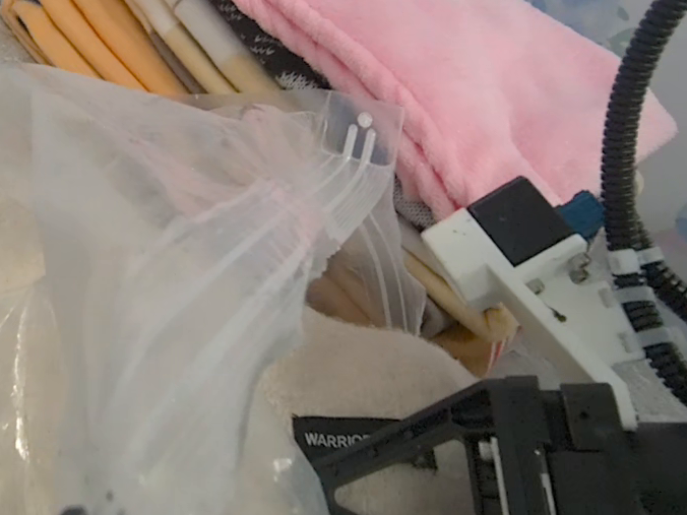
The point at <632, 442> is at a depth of 27 cm.
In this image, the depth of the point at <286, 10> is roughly 43 cm.
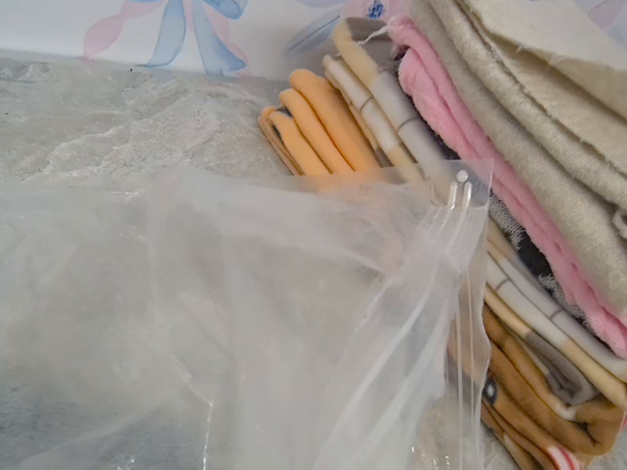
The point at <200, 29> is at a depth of 57 cm.
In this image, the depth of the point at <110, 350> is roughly 29 cm.
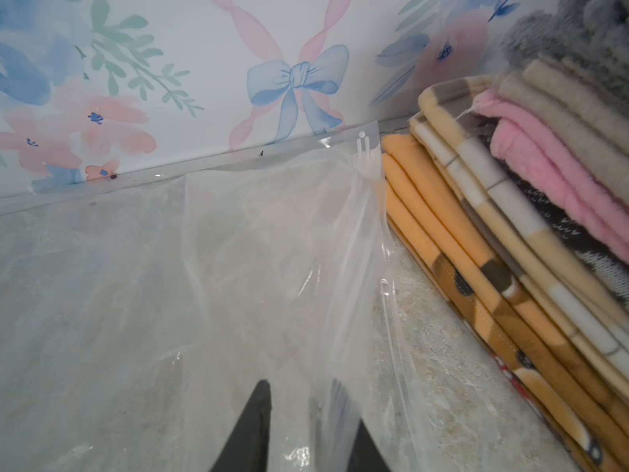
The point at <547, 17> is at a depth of 23 cm.
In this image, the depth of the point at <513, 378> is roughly 28 cm.
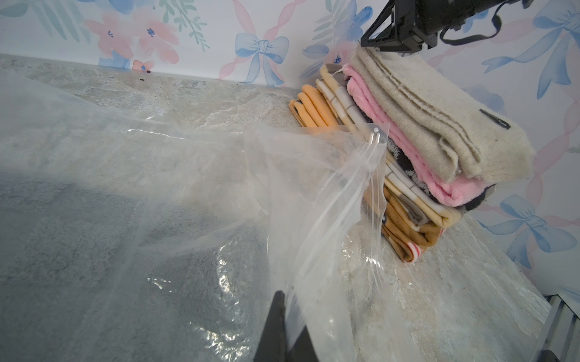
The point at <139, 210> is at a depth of 26 cm.
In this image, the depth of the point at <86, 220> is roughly 23 cm.
